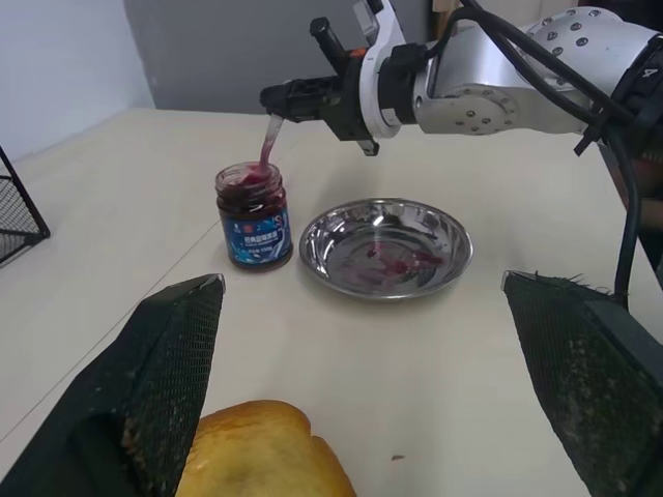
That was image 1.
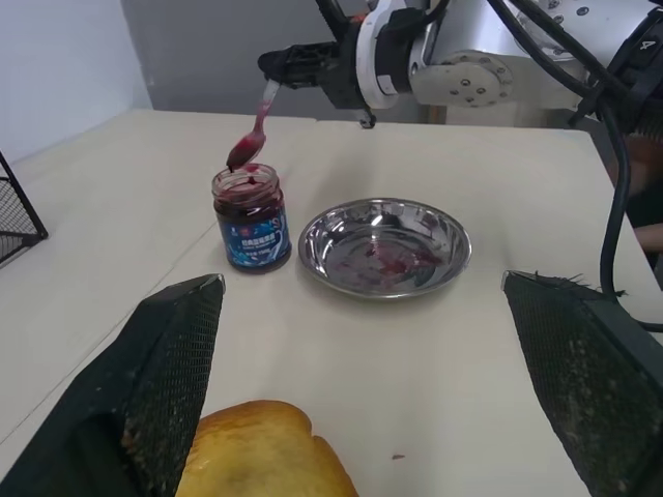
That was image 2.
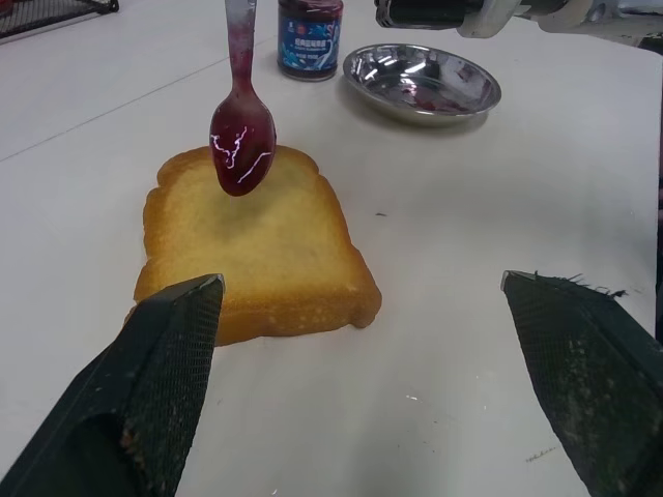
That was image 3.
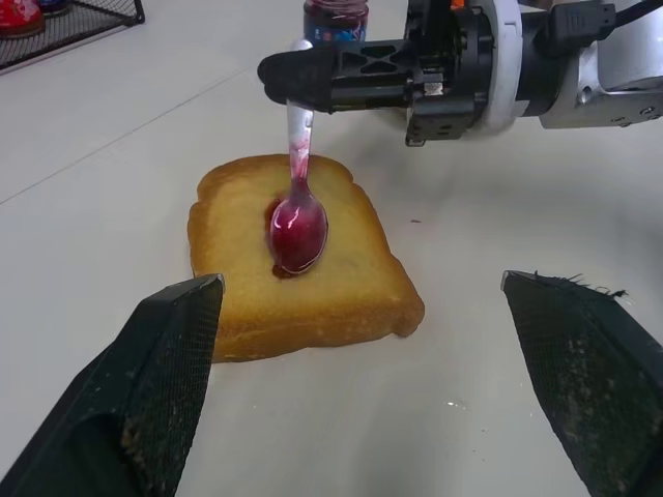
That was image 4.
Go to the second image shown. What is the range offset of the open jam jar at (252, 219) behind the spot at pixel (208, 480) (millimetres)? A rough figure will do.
By about 119 mm.
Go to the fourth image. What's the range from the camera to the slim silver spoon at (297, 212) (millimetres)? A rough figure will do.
Looks like 196 mm.
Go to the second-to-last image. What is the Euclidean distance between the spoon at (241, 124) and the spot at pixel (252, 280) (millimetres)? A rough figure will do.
69 mm or so.
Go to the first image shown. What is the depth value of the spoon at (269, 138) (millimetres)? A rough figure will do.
That's 347 mm.
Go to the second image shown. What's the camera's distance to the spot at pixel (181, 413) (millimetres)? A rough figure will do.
Looks like 72 mm.
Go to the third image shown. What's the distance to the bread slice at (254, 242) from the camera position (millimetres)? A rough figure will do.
Roughly 206 mm.
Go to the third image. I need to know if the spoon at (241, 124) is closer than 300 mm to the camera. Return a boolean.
true
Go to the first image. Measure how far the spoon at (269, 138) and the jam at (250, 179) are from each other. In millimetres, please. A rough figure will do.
Best guess: 54 mm.
